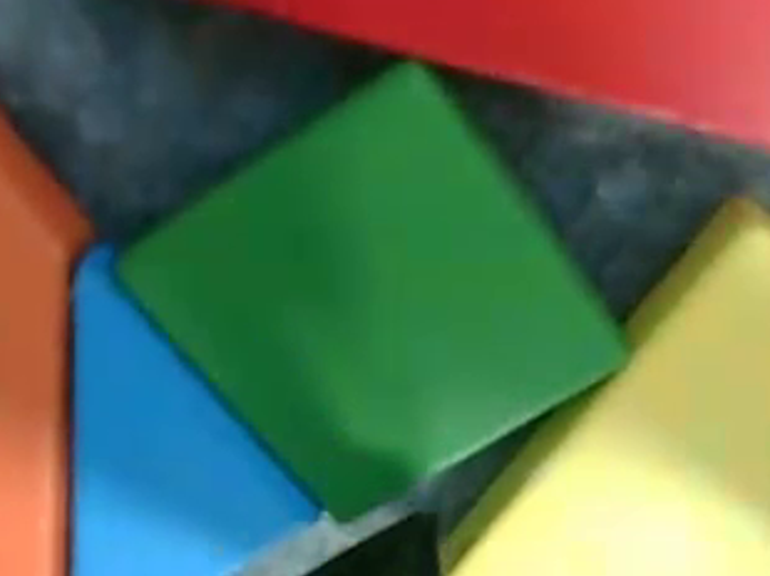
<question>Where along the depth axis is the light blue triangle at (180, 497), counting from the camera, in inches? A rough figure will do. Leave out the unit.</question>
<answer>5</answer>
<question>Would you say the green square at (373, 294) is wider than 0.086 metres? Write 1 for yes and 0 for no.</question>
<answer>0</answer>
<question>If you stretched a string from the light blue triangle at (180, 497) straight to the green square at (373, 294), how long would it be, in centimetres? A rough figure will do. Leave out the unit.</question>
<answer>3</answer>
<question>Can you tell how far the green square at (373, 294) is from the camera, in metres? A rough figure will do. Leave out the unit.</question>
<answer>0.11</answer>
